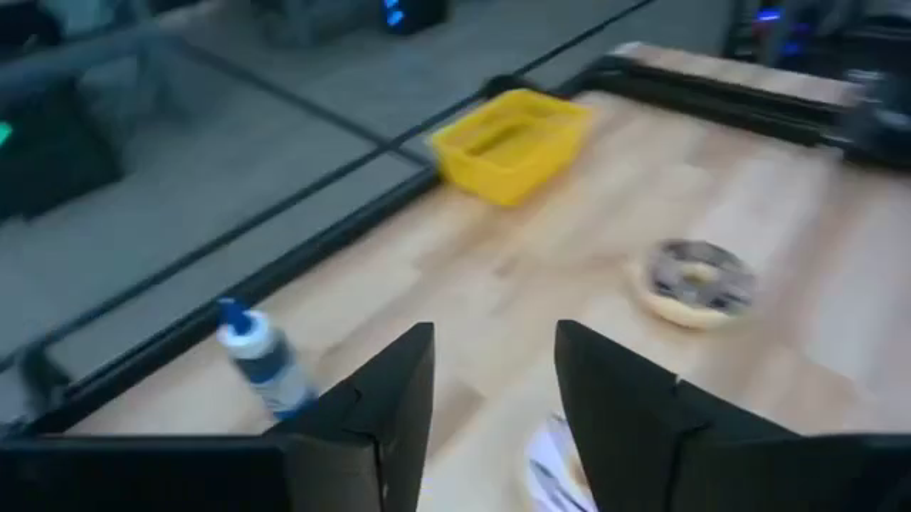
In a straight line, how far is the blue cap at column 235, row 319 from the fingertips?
21.6 centimeters in a straight line.
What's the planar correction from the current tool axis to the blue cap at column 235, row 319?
Move 14.3 centimeters to the left and 7.0 centimeters down.
